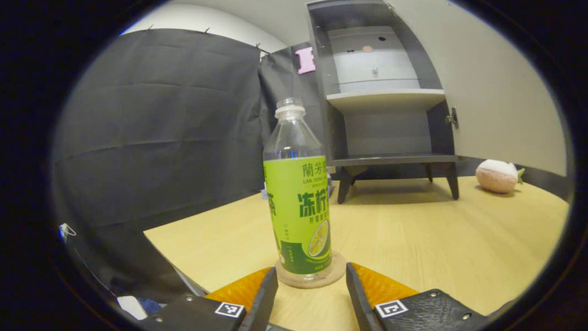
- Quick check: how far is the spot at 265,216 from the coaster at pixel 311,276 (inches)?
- 11 inches
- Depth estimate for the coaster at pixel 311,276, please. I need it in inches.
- 6 inches
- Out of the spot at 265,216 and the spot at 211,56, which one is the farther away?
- the spot at 211,56
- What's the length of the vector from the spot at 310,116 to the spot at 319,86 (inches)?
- 24 inches
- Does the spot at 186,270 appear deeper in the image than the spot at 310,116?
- no
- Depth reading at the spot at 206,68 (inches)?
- 34 inches
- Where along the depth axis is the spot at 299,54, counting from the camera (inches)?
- 45 inches
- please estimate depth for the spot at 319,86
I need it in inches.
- 17 inches
